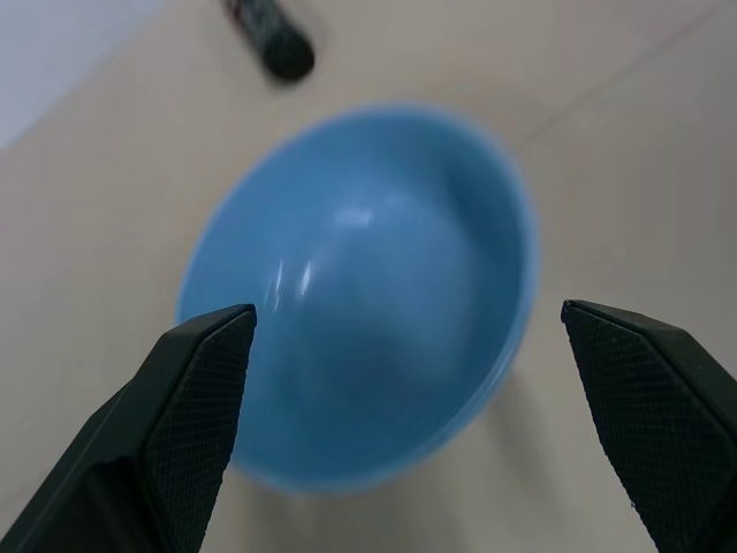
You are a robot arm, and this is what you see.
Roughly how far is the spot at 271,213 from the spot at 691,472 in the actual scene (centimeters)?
18.4 centimeters.

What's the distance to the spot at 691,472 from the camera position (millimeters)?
64 millimeters.

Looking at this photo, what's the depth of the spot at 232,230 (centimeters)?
21.0 centimeters.

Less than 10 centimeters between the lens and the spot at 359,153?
Nope.

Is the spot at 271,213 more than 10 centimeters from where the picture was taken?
Yep.

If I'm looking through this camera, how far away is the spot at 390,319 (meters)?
0.197 meters.

